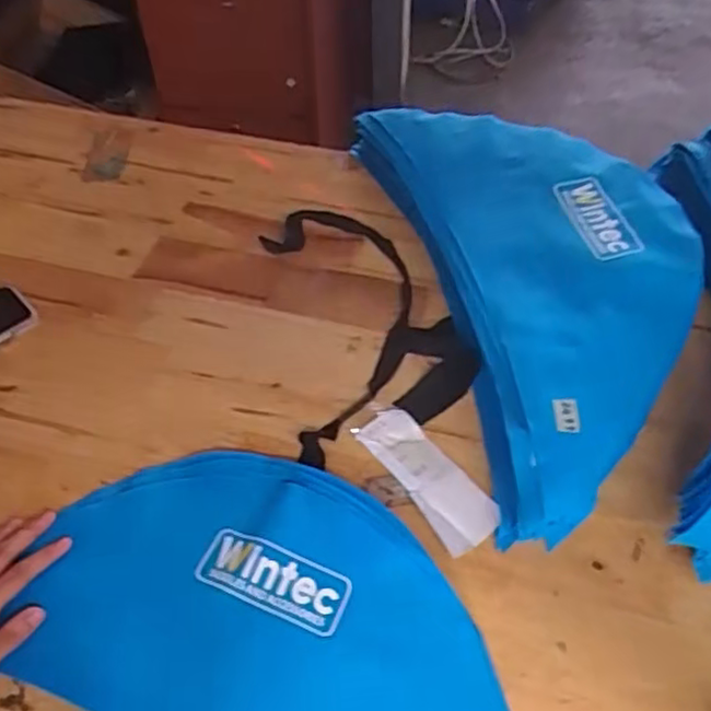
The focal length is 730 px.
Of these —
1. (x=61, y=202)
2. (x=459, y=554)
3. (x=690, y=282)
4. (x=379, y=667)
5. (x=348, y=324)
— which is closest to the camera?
(x=379, y=667)

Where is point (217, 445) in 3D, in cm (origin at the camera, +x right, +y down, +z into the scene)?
(-13.2, 8.6, 70.2)

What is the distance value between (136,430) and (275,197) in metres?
0.381

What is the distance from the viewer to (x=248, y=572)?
0.606 m

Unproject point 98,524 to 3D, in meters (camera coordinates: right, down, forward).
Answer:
(-0.222, 0.146, 0.643)

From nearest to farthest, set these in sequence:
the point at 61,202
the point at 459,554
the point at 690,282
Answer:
the point at 459,554, the point at 690,282, the point at 61,202

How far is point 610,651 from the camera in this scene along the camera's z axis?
58.3 cm

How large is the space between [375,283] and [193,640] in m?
0.437

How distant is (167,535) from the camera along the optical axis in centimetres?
63.4

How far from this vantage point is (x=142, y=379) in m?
0.761

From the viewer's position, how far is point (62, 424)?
2.387 ft

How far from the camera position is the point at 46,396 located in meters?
0.752

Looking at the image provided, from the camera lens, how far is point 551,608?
0.605 m

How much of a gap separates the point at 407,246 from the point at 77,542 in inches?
18.94

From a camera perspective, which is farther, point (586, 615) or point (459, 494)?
point (459, 494)

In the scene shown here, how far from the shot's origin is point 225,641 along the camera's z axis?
581mm

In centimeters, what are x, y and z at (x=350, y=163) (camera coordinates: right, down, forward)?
(-0.7, -26.0, 98.8)

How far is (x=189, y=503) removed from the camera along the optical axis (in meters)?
0.649

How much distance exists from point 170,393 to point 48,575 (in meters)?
0.205

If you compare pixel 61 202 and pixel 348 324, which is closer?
pixel 348 324

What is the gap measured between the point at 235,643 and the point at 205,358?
30.5 centimetres

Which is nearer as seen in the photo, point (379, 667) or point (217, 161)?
point (379, 667)

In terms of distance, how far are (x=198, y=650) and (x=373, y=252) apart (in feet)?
1.618
